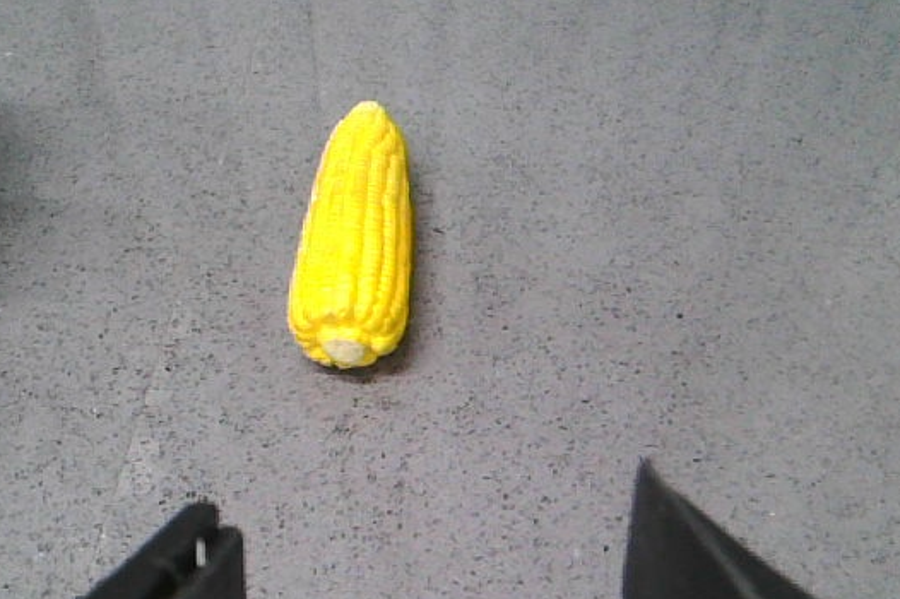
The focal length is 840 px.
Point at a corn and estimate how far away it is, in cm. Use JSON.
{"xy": [353, 267], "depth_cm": 35.2}
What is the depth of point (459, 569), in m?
0.308
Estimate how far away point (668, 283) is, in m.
0.416
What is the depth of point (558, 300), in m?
0.407
